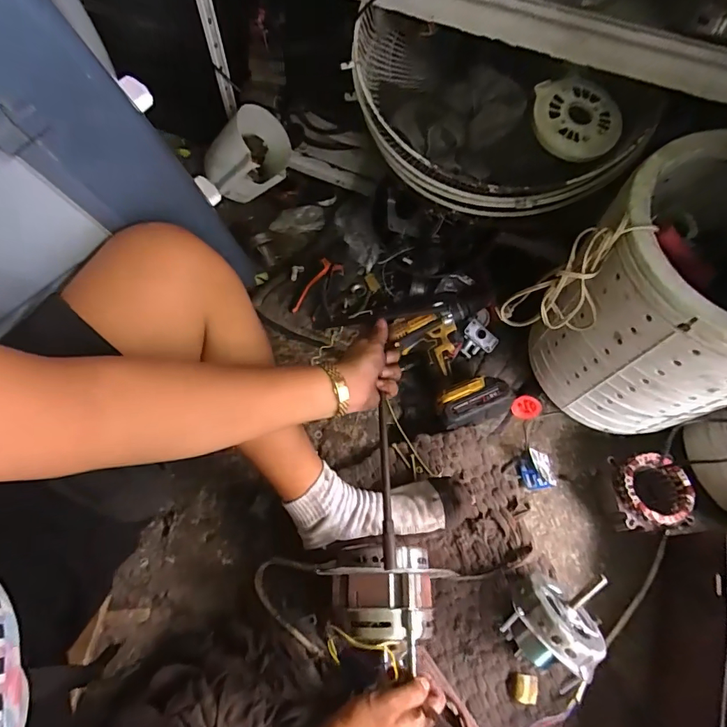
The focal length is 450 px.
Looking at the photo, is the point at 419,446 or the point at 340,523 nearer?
the point at 340,523

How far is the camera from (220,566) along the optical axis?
2.148 ft

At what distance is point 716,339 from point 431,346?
396 millimetres

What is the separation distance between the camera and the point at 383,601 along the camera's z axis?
1.619 feet

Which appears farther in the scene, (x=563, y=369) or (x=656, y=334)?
(x=563, y=369)

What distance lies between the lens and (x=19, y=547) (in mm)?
355

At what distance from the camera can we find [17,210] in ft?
1.23

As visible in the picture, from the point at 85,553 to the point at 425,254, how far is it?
2.011 ft

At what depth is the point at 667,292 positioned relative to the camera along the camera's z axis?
428mm

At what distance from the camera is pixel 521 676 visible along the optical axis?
0.57 meters

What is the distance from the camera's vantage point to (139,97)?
0.41 m

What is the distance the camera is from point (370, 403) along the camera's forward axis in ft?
1.62

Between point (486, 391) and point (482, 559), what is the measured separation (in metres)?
0.24

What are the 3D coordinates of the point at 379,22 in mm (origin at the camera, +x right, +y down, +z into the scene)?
(22, -469, 612)

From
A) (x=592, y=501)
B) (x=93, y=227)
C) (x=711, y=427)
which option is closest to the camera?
(x=93, y=227)

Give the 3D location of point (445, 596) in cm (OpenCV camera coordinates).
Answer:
(11.4, 32.4, 61.8)

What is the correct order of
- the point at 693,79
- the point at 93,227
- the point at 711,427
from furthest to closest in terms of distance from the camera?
the point at 711,427 > the point at 693,79 > the point at 93,227

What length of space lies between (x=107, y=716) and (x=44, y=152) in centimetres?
57.5

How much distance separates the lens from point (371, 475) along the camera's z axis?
69.1 cm

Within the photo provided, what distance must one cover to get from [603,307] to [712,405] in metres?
0.18

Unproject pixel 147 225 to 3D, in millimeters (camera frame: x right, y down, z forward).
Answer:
(-209, -134, 430)

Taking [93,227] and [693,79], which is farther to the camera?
[693,79]

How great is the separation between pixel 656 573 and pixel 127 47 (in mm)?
1245
